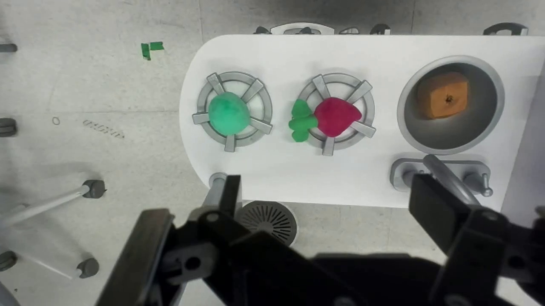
round sink position in the image: (401, 106)
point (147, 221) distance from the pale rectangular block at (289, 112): No pale rectangular block in this image.
orange-brown block (x, y): (447, 95)
front-most of point (238, 92), point (431, 242): Point (238, 92).
